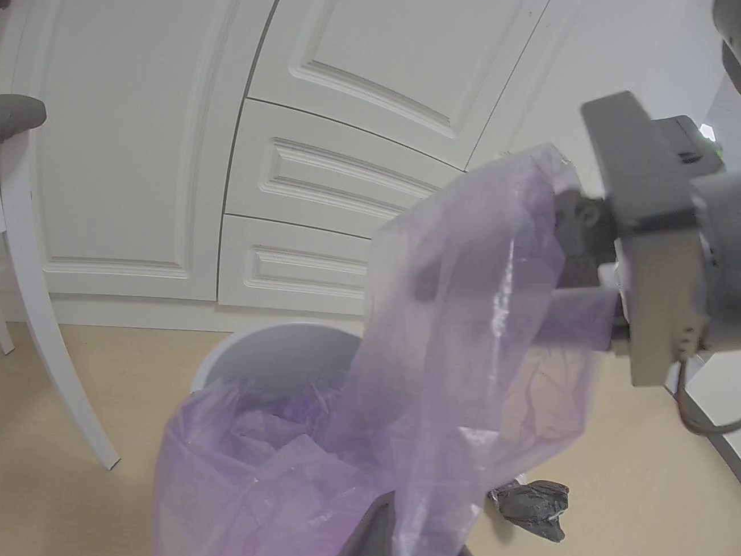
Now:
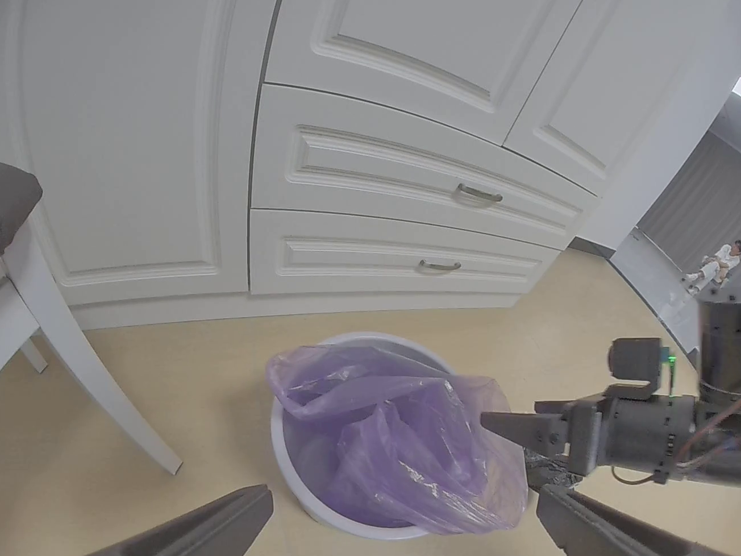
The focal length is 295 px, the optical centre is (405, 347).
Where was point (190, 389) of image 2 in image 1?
[143, 390]
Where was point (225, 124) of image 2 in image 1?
[209, 131]
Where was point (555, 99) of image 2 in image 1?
[512, 127]
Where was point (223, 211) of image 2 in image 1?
[199, 214]
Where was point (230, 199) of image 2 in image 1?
[207, 203]
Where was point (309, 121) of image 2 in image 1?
[283, 135]
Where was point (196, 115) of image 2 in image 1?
[186, 120]
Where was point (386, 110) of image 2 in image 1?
[353, 130]
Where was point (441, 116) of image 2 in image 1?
[404, 139]
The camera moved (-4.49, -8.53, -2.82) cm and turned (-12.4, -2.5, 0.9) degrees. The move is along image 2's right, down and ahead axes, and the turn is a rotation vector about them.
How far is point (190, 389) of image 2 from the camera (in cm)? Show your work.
In image 1: (143, 390)
Lens distortion: too large to triangulate
Estimated depth ≈ 45.3 cm
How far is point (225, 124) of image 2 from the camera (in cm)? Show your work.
In image 1: (209, 131)
Lens distortion: too large to triangulate
Estimated depth ≈ 28.4 cm
